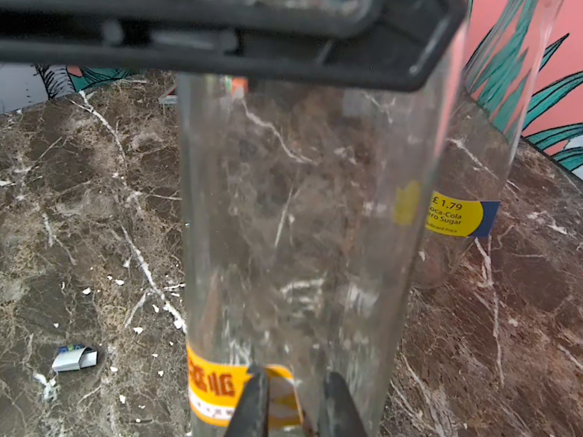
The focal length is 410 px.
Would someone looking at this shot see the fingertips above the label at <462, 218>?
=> no
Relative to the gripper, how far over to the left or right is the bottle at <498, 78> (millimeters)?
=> right: 138
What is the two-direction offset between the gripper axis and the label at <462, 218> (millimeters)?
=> right: 137, down: 99
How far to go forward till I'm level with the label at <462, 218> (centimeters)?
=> 21.3
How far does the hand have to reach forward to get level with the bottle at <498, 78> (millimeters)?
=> 205
